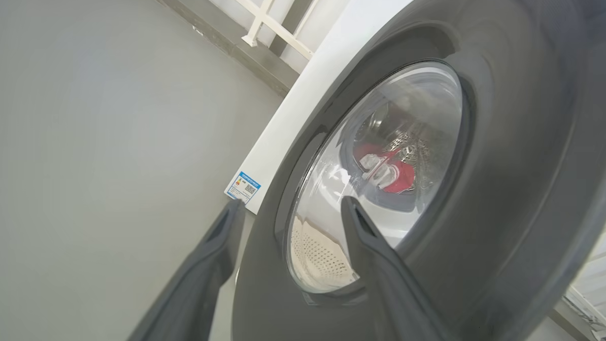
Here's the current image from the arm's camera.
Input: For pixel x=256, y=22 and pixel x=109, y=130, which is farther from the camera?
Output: Pixel x=256, y=22.
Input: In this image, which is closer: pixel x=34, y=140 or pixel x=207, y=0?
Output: Pixel x=34, y=140.
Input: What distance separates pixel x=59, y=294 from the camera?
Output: About 0.399 m.
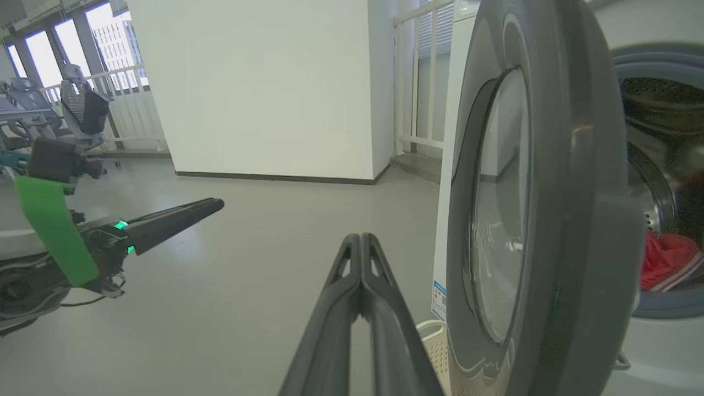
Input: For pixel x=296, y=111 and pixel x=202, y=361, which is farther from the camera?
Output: Pixel x=296, y=111.
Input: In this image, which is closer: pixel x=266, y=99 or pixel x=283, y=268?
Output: Pixel x=283, y=268.
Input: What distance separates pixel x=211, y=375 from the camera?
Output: About 0.588 m.
